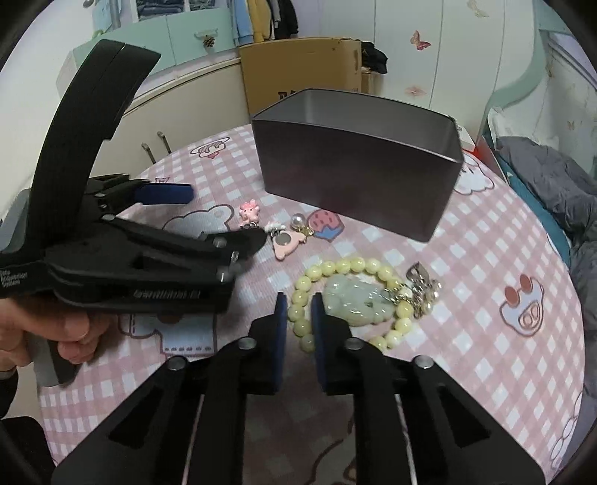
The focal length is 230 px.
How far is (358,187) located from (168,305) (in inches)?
4.98

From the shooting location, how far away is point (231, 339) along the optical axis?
116mm

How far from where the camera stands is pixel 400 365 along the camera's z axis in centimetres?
6.9

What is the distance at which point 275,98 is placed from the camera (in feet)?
2.650

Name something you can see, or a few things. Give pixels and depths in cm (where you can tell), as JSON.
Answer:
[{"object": "yellow bead bracelet", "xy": [335, 266]}, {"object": "pink checked tablecloth", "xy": [484, 242], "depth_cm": 14.0}, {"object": "big dark tin box", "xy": [357, 164], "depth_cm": 13.0}]

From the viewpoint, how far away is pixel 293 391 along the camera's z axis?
0.097 m

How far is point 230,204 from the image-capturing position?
186 mm

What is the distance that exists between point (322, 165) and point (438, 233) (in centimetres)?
9.9

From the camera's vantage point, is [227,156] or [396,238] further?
[227,156]

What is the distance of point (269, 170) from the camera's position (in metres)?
0.172

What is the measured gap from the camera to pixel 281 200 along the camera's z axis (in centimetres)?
18.5

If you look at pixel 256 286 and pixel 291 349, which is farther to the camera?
pixel 256 286

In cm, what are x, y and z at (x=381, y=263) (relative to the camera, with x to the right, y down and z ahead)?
(5.3, 1.3, 13.8)

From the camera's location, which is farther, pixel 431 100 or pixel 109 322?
pixel 431 100

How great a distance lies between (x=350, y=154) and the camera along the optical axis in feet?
0.417

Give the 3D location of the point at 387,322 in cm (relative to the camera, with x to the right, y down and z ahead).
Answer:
(4.9, 4.4, 11.5)

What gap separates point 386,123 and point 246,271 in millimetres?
174

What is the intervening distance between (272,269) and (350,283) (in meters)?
0.049
